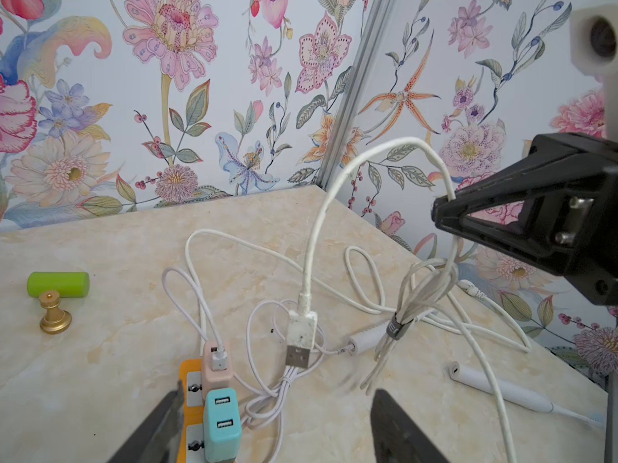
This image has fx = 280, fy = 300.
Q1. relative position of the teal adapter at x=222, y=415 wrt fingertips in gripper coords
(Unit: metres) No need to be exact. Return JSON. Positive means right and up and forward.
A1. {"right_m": -0.05, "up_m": -0.13, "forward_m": 0.08}

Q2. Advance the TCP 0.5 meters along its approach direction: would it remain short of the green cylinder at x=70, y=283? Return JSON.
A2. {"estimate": false}

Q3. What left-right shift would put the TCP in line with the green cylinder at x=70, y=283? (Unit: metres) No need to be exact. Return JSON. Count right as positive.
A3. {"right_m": -0.26}

